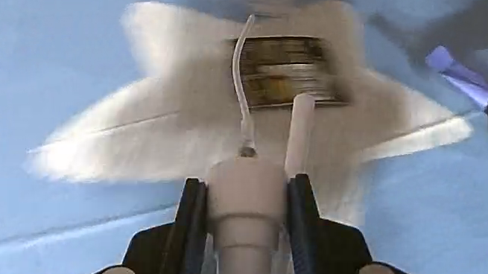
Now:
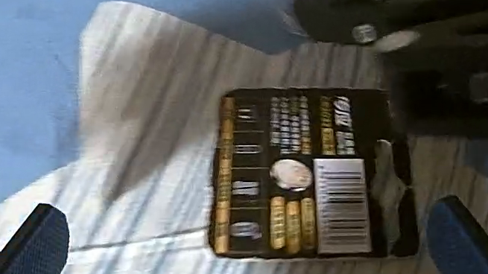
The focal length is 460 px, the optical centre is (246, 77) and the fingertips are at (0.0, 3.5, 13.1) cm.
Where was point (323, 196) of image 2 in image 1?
[292, 79]
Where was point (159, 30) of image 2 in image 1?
[176, 14]
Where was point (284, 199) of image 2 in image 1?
[269, 80]
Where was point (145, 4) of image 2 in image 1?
[162, 3]
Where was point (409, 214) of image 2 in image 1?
[342, 87]
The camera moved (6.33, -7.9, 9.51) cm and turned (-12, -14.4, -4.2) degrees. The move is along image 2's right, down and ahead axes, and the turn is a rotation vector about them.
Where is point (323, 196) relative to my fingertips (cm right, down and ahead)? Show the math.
Same point in image 1: (292, 79)
Lens distortion: small
Without the rotation = (292, 79) rotated by (12, 14.4, 4.2) degrees = (421, -14)
Shift in y = -14 - 196 = -210 px
Pixels from centre = -14 - 77 = -91 px
Depth = (focal length * move down - pixels from centre * move ahead) / shift = (460 * (-7.9) - (-91) * 9.51) / (-210) = (-3634 - (-865.41)) / (-210) = -2768.59 / (-210) = 13.2 cm
Right of the camera ≈ 2.3 cm
Down from the camera ≈ 3.5 cm
From the fingertips = (right, down, depth) - fingertips = (2.3, 3.5, 13.2) - (0.0, 3.5, 13.1) = (2.3, 0.0, 0.1) cm
Between the fingers? maybe
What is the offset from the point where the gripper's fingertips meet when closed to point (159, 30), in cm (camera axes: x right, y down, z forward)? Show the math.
Same point in image 1: (176, 14)
Lens distortion: small
Without the rotation = (176, 14) rotated by (12, 14.4, 4.2) degrees = (301, -89)
Shift in x = 301 - 159 = 142 px
Pixels from centre = 301 - 246 = 55 px
Depth = (focal length * move right - pixels from centre * move ahead) / shift = (460 * 6.33 - 55 * 9.51) / 142 = (2911.8 - 523.05) / 142 = 2388.75 / 142 = 16.8 cm
Right of the camera = (x - centre x) * depth / focal length = (159 - 246) * 16.8 / 460 = -3.2 cm
Down from the camera = (y - centre y) * depth / focal length = (30 - 77) * 16.8 / 460 = -1.7 cm
From the fingertips = (right, down, depth) - fingertips = (-3.2, -1.7, 16.8) - (0.0, 3.5, 13.1) = (-3.2, -5.2, 3.7) cm
Between the fingers? no
